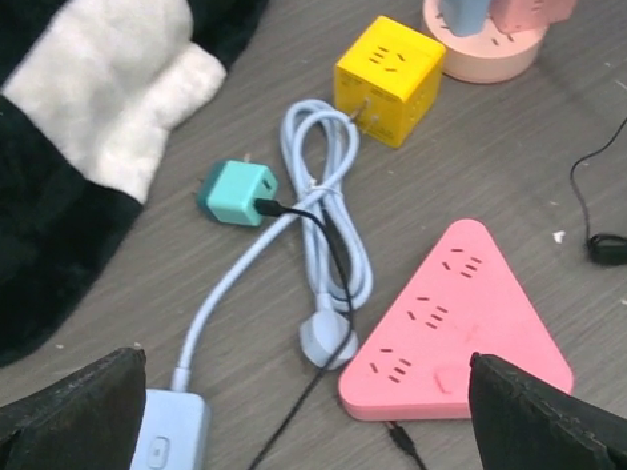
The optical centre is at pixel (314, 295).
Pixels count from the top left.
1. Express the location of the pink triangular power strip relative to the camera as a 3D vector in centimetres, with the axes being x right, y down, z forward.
[9.1, 1.0, 35.5]
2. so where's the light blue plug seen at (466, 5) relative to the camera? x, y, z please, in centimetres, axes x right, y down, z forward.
[11.3, -21.5, 42.5]
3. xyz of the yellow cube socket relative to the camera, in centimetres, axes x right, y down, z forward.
[5.1, -15.7, 40.1]
